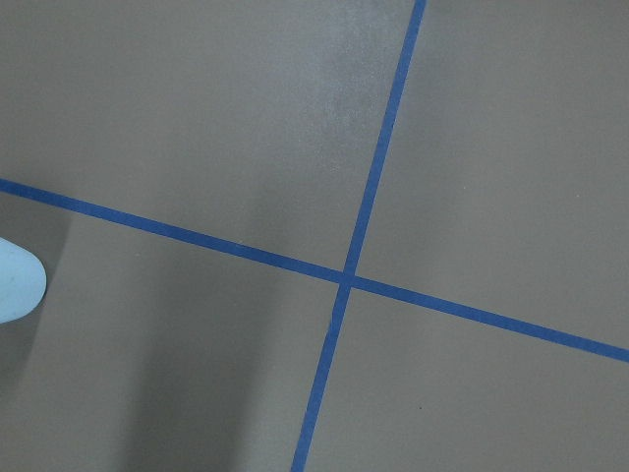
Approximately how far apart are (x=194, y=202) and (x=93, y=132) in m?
0.10

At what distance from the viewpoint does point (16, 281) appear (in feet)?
1.02

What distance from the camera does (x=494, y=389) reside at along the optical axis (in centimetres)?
38.0

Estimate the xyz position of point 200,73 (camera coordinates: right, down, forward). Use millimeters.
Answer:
(-101, -141, 397)

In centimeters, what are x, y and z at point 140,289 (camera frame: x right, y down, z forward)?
(-14.3, 4.5, 37.0)

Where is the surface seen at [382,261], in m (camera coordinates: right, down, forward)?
(0.058, 0.023, 0.387)

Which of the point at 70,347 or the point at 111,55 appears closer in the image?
the point at 70,347

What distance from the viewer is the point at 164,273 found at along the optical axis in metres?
0.37

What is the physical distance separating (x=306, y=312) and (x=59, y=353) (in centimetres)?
19.9

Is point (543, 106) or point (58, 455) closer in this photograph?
point (58, 455)

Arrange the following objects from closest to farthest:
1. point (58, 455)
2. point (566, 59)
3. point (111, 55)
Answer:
point (58, 455) < point (111, 55) < point (566, 59)

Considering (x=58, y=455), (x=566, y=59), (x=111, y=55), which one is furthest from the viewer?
(x=566, y=59)

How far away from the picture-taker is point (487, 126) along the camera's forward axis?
1.344 feet

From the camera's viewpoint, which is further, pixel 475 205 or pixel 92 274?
pixel 475 205

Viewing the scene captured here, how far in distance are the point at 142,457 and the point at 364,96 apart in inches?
13.82

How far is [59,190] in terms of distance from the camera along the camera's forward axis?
1.232 feet

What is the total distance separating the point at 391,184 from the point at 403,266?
7.3cm

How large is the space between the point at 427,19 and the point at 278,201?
0.721 feet

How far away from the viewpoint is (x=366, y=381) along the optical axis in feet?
1.23

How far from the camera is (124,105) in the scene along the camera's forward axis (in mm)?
389

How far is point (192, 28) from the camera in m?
0.40

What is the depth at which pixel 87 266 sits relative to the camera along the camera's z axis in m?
0.37

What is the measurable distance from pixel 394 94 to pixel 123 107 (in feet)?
0.78
